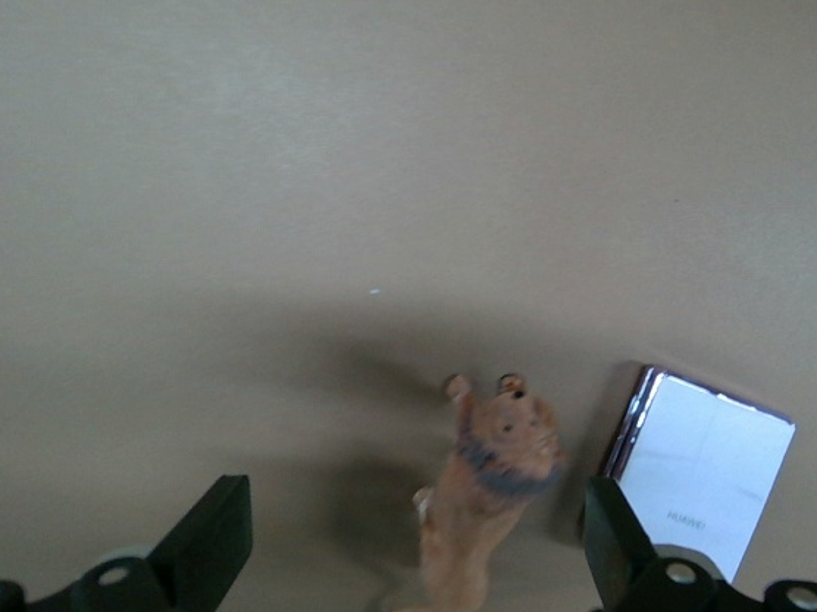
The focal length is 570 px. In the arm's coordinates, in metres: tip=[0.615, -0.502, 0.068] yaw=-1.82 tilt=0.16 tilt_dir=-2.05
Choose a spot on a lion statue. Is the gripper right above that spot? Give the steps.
Lion statue: at (488, 487)
Where the gripper would land: (402, 399)
Gap right in the picture ≈ 0.022 m
Gap up in the picture ≈ -0.005 m
Picture right, in the arm's axes = (cos(yaw), sin(yaw)) = (cos(-1.82), sin(-1.82)) = (-0.247, -0.969)
Picture up, in the arm's axes = (-sin(yaw), cos(yaw)) = (0.969, -0.247)
Move = gap right · picture right + gap up · picture up = 0.022 · (-0.247, -0.969) + (-0.005) · (0.969, -0.247) = (-0.010, -0.020) m
New position = tip + move = (0.615, -0.502) + (-0.010, -0.020) = (0.605, -0.522) m
Distance to move = √((-0.010)² + (-0.020)²) = 0.022 m
Lined up (within 0.02 m)? 0.022 ≥ 0.02, so no
